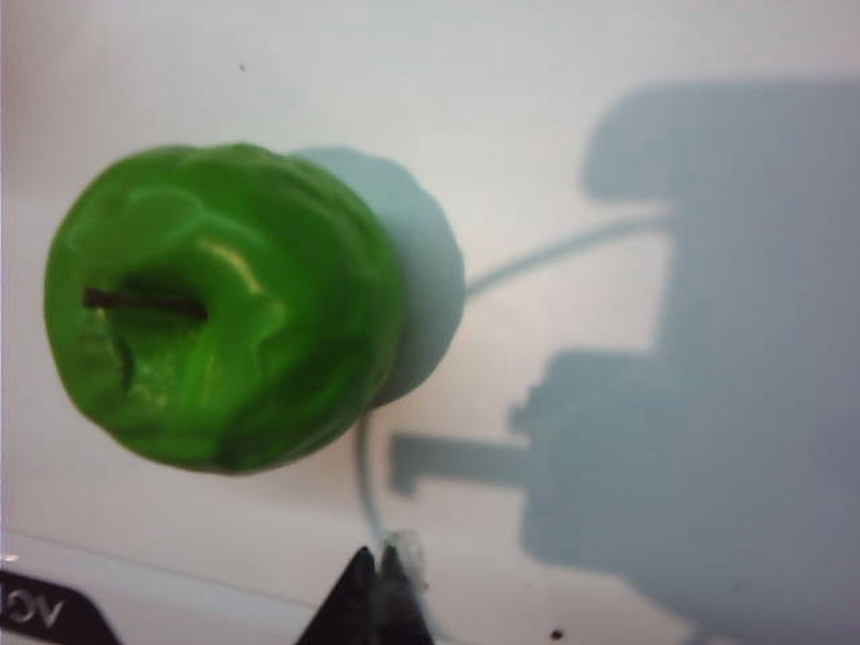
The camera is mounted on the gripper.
Question: The green apple at x=222, y=307 — how wide is it in reality?
A) 4 centimetres B) 8 centimetres
Answer: B

